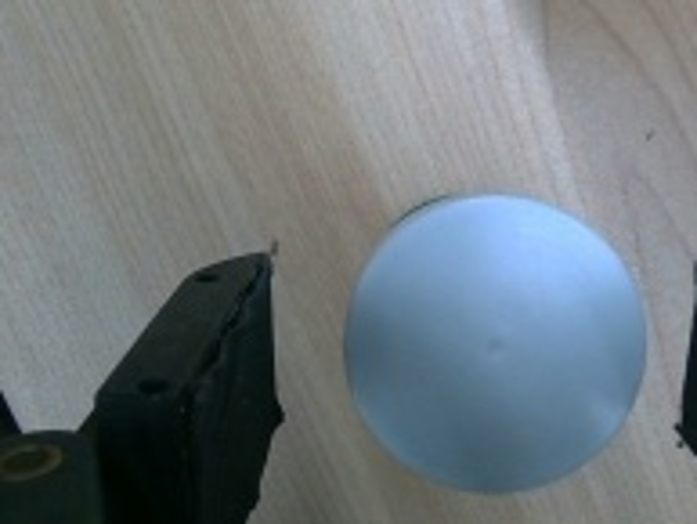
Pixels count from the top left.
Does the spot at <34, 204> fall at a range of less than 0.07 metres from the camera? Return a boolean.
false
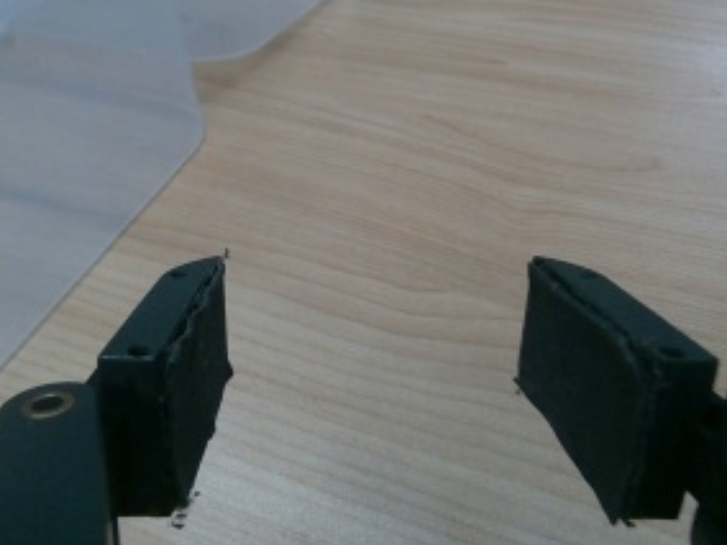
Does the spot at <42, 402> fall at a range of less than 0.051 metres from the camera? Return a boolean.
false
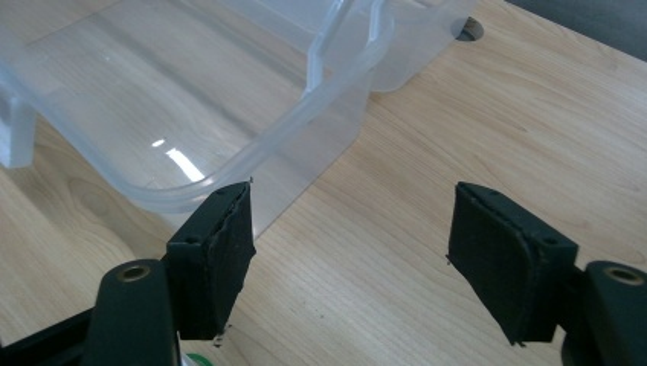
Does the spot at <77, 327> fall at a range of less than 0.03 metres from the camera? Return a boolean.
false
